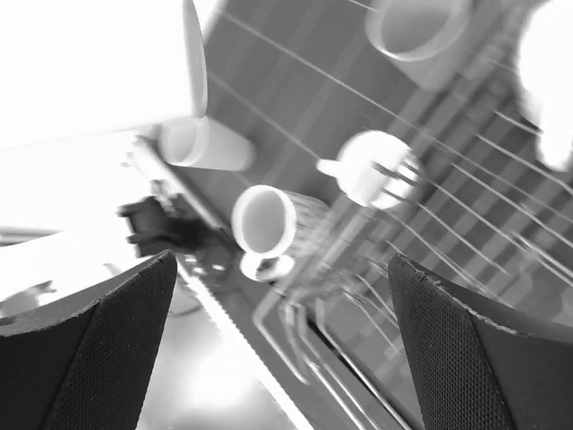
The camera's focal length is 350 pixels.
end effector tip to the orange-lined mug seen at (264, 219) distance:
335 millimeters
